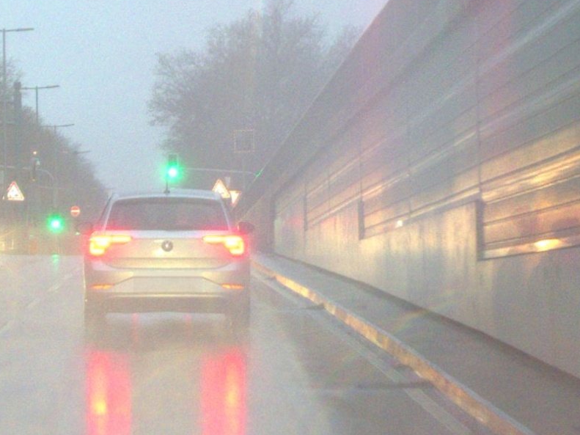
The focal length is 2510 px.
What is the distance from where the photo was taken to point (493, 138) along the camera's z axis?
2191cm

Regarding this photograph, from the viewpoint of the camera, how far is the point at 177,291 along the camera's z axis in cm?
2438

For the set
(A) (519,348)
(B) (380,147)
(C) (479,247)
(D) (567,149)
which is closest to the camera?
(D) (567,149)

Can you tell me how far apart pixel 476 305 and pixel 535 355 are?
3.67m

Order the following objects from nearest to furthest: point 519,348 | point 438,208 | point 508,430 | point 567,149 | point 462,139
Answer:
point 508,430
point 567,149
point 519,348
point 462,139
point 438,208

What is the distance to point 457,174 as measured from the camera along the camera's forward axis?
2475cm

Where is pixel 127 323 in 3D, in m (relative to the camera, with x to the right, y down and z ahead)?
(-1.58, 1.03, 24.47)

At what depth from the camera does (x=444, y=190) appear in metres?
25.3

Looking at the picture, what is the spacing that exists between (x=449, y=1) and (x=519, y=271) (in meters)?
7.66

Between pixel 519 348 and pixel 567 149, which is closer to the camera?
pixel 567 149

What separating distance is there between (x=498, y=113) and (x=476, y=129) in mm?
1588

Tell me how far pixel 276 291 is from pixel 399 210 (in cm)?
687

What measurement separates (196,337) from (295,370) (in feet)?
3.32

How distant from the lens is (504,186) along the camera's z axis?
20674 millimetres

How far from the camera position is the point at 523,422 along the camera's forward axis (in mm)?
14609

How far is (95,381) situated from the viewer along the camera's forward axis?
24367 mm

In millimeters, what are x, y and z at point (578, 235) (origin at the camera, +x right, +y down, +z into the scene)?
(1993, 123, 17482)

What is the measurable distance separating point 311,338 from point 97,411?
222cm

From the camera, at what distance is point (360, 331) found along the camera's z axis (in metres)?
24.6

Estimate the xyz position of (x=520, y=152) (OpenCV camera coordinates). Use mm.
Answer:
(1808, -508, 19799)

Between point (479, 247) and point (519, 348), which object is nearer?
point (519, 348)

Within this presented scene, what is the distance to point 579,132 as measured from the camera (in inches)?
668
